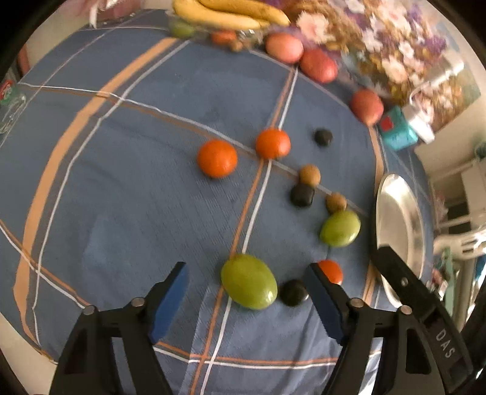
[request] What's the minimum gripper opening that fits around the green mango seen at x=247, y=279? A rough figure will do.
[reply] approx. 4 cm
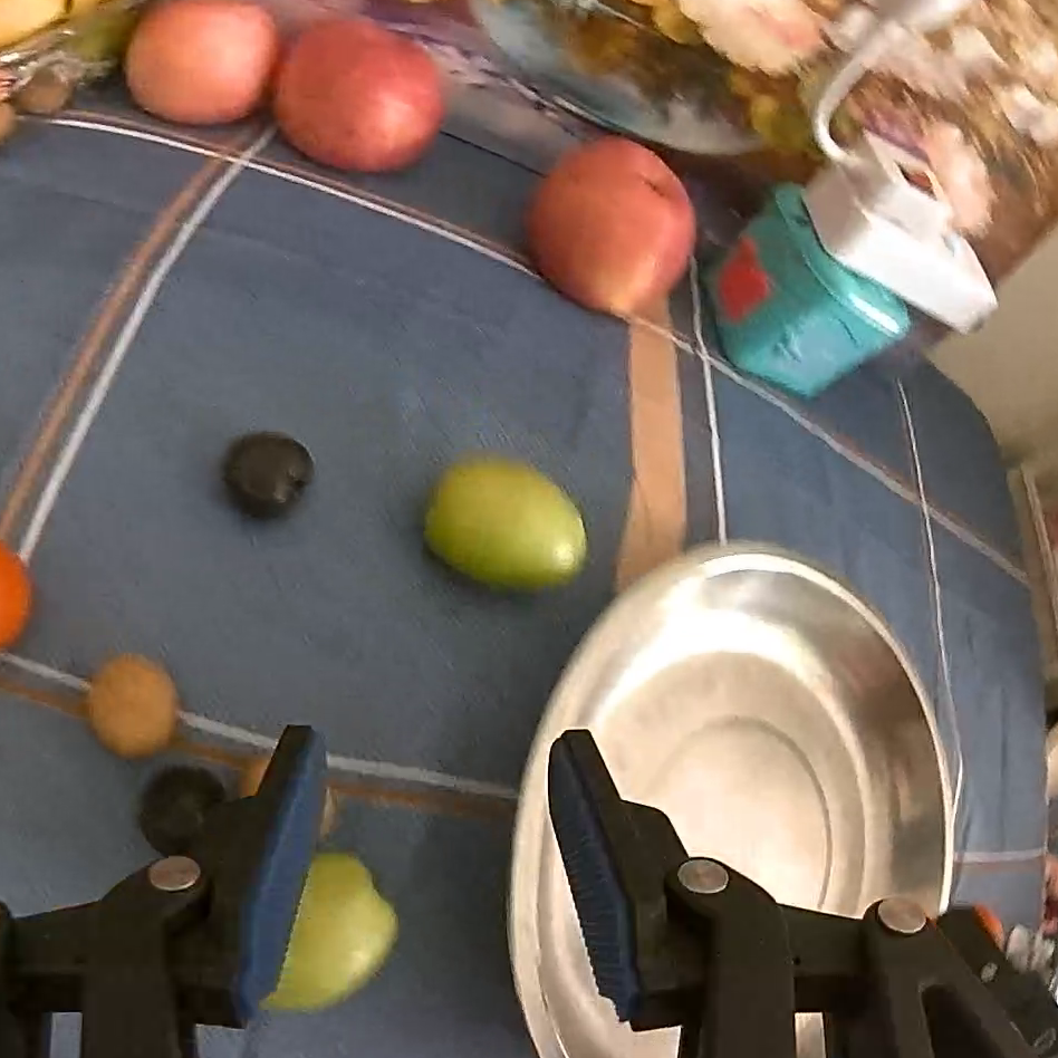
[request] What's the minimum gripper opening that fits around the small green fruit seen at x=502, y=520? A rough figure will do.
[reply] approx. 5 cm
